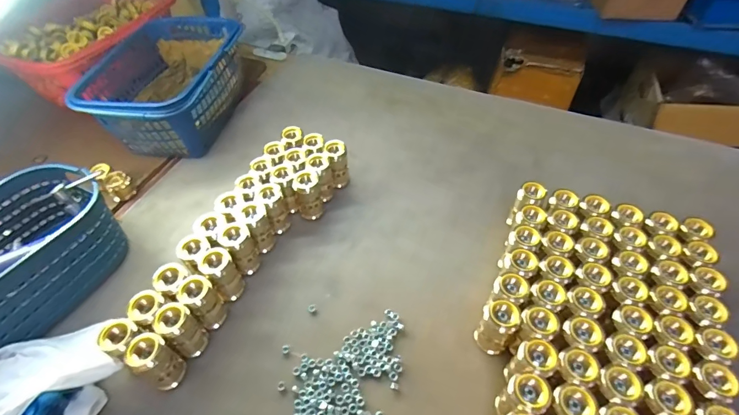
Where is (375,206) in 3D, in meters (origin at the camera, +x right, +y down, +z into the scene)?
(0.008, -0.002, 0.516)

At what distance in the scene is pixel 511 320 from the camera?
0.358 m

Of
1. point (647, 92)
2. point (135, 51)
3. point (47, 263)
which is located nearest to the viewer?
point (47, 263)

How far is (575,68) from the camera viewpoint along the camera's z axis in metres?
1.065

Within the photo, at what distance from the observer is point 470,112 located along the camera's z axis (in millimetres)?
600

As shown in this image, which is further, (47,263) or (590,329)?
(47,263)

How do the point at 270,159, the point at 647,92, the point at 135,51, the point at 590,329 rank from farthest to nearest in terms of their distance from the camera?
the point at 647,92, the point at 135,51, the point at 270,159, the point at 590,329

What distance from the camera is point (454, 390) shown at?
14.56 inches

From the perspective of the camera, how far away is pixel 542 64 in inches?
43.51

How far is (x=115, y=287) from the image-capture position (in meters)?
0.463

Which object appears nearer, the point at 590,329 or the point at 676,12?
the point at 590,329

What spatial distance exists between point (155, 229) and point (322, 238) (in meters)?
0.218

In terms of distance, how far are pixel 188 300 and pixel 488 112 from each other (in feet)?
1.577

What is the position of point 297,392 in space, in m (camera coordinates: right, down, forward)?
(-0.068, 0.175, 0.368)

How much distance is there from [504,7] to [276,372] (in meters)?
1.064

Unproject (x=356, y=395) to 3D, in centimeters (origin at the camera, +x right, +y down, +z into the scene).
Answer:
(-1.3, 17.6, 36.6)

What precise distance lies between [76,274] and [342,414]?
31.7 cm

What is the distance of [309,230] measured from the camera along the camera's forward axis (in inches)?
19.79

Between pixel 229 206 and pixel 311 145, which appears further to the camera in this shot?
pixel 311 145

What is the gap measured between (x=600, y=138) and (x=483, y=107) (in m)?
0.174

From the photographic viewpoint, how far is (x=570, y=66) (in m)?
1.064

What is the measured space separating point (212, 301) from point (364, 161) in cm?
28.1

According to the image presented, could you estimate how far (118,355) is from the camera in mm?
353
